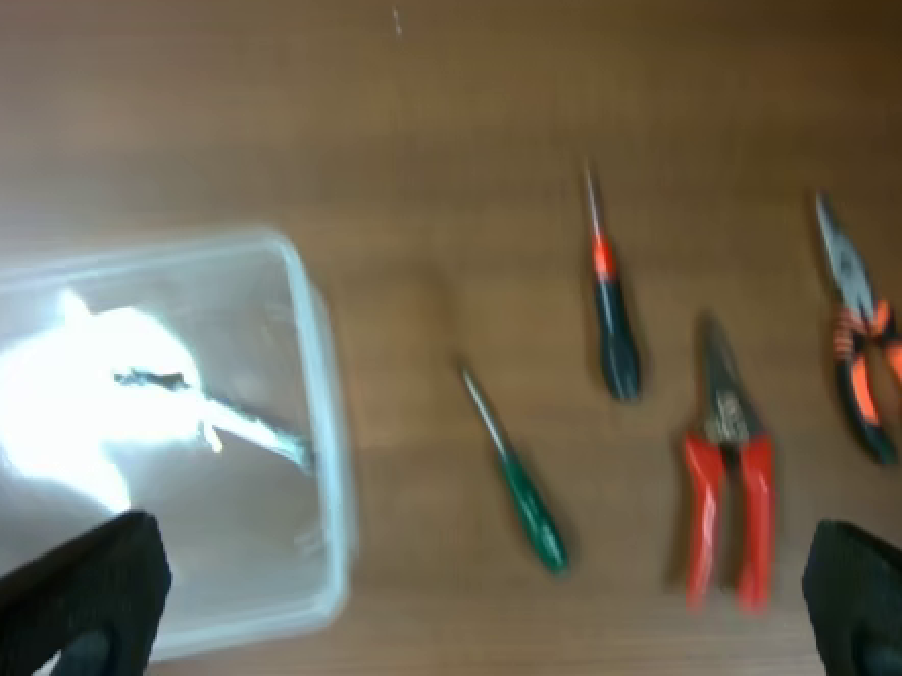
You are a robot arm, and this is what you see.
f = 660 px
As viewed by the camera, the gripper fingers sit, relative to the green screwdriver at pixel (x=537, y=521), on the left.
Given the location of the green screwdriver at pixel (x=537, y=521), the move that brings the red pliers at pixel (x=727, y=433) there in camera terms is 4.5 inches left, 1.9 inches down and 0.4 inches back.
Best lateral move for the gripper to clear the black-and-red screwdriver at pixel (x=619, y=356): left.
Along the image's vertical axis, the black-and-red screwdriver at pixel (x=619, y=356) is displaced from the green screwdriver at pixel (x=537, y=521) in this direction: up.
